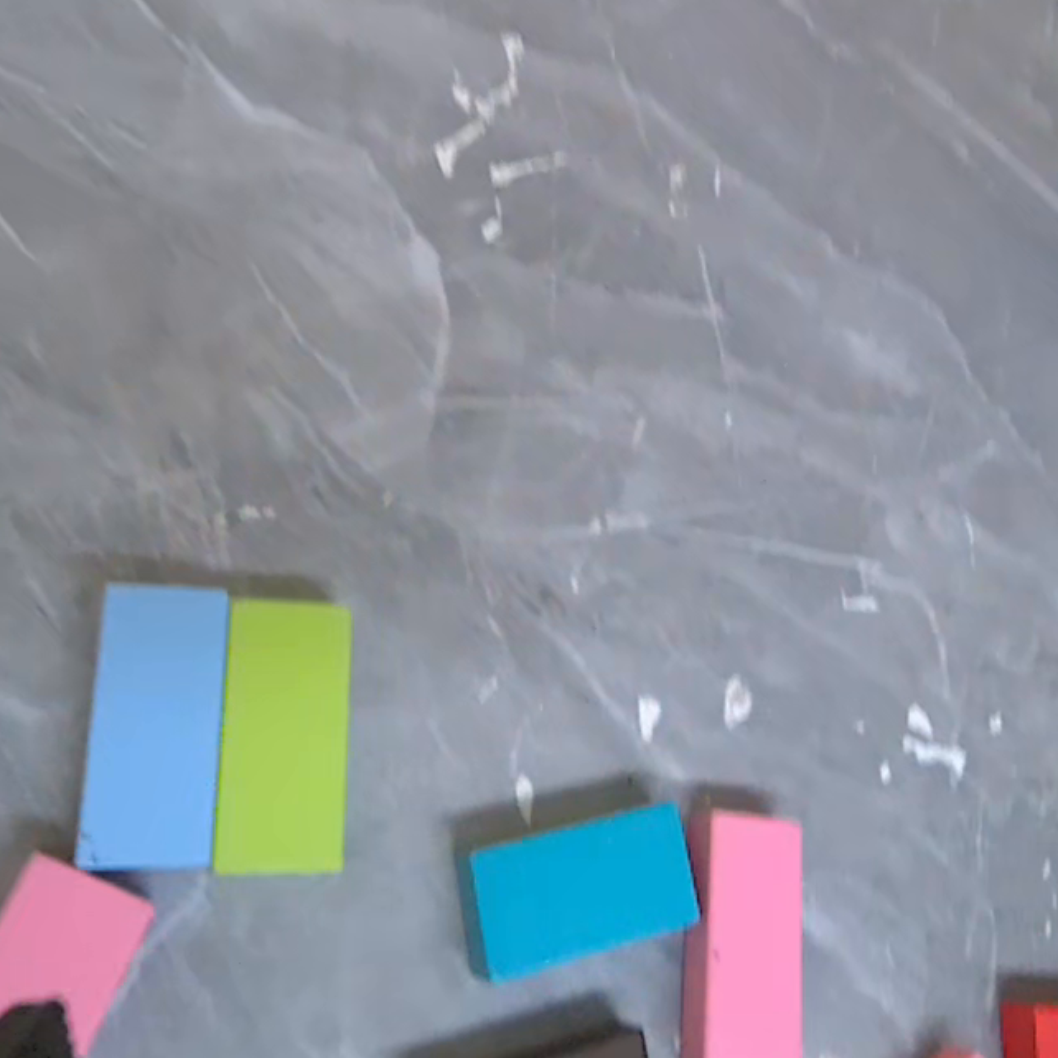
Which has fewer pixel columns between it and the image's left edge: the teal block near column 579, row 890 or the light blue block near column 150, row 793?
Answer: the light blue block
After rotating the photo 90 degrees counterclockwise, is the light blue block near column 150, row 793 lower or higher than the teal block near column 579, row 890?
Answer: lower
